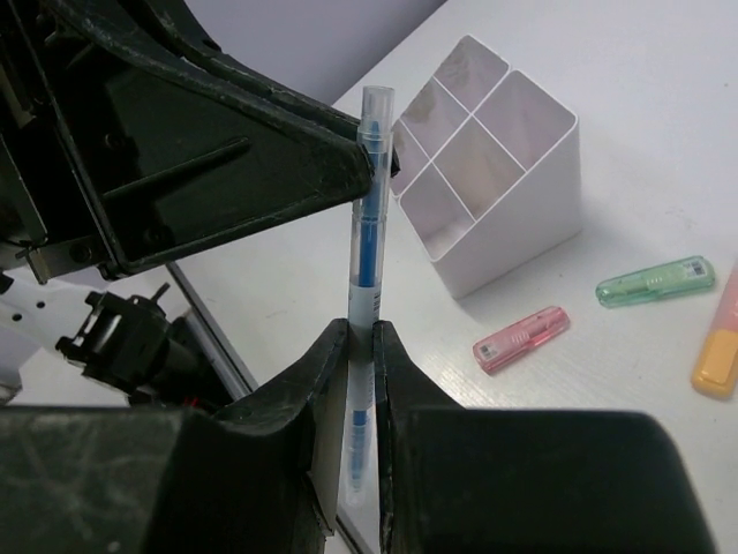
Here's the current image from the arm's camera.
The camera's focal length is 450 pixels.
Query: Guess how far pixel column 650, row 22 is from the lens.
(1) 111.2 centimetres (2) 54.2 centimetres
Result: 2
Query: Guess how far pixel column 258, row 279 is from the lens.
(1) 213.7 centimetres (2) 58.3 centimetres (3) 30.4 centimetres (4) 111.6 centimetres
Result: 2
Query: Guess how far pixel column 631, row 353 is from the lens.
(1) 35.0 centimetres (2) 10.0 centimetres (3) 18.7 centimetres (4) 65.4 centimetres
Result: 1
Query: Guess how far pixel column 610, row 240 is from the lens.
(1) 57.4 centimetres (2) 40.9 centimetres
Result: 2
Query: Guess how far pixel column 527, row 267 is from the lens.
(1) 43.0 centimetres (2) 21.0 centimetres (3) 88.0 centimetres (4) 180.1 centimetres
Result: 1
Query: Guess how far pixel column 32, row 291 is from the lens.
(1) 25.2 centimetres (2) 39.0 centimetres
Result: 2
